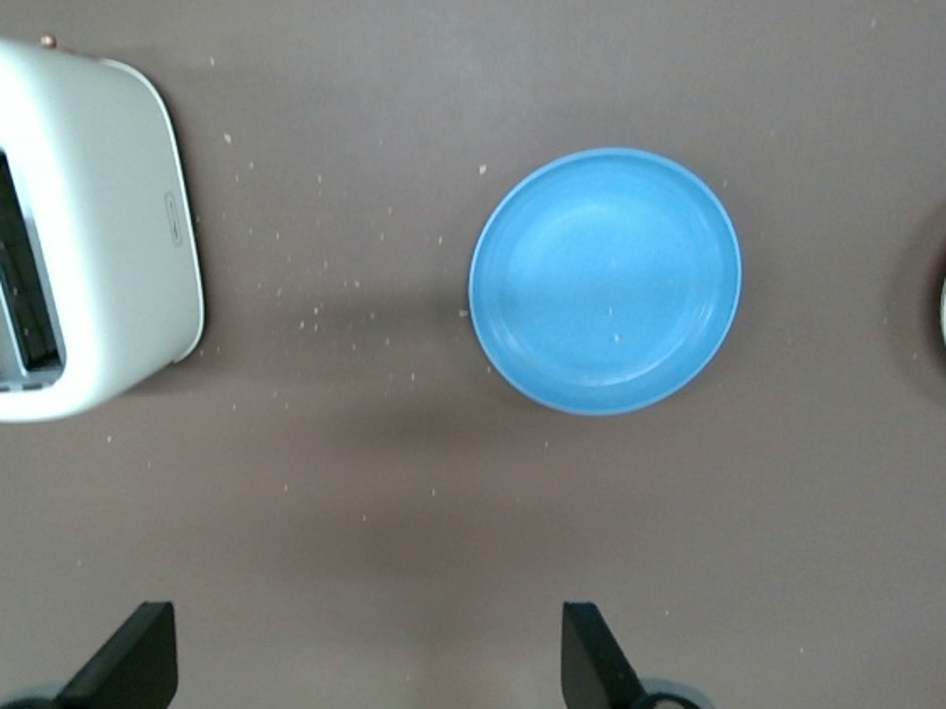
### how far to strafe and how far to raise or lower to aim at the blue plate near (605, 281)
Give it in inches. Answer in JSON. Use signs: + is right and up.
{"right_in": 6.2, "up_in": 3.9}

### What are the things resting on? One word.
Table

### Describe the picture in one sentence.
A blue plate and a white toaster sit on a brownish-grey surface scattered with pale crumbs, with two black gripper fingers at the bottom edge.

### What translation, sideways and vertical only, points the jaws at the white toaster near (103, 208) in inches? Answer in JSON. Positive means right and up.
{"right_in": -6.9, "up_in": 5.4}

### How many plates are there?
Just one

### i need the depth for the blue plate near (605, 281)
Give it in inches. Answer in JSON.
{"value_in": 19.7}

